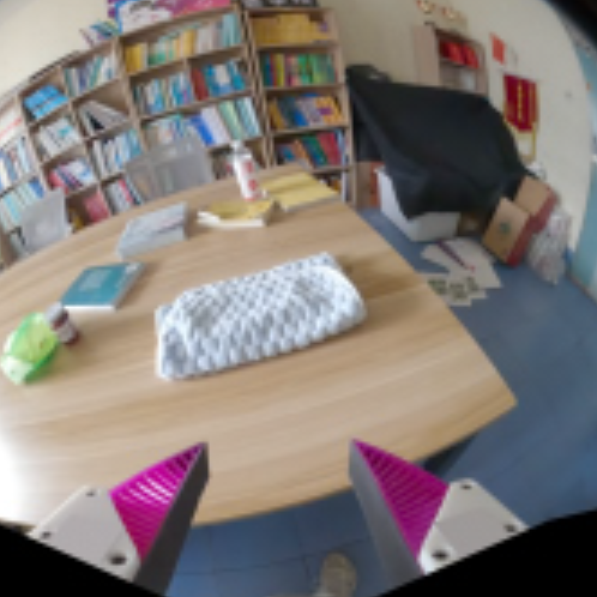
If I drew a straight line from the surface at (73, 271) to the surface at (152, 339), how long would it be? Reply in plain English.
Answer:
Approximately 57.4 centimeters.
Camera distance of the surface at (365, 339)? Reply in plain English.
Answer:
Estimated at 50.1 centimeters.
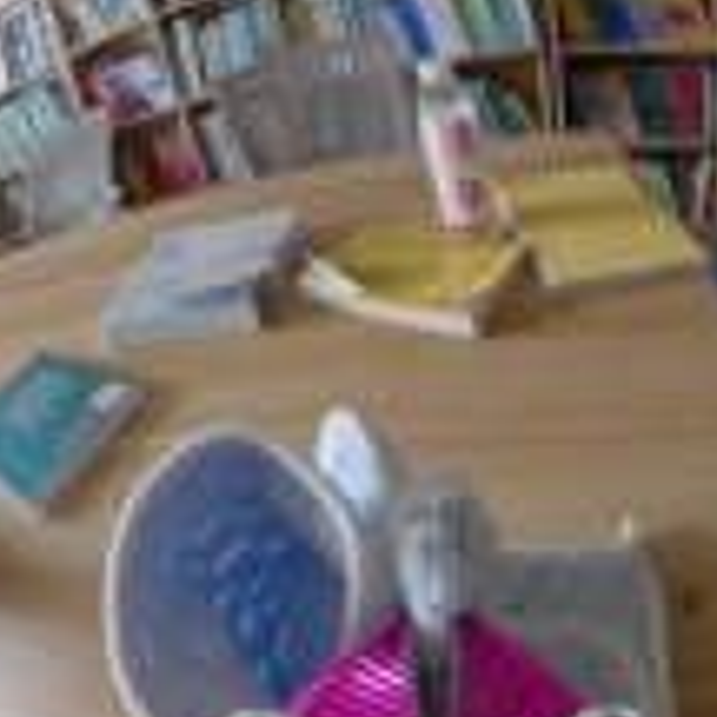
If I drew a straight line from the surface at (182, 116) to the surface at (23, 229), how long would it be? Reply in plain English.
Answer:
Approximately 99.8 centimeters.
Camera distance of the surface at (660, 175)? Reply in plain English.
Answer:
Estimated at 177.4 centimeters.
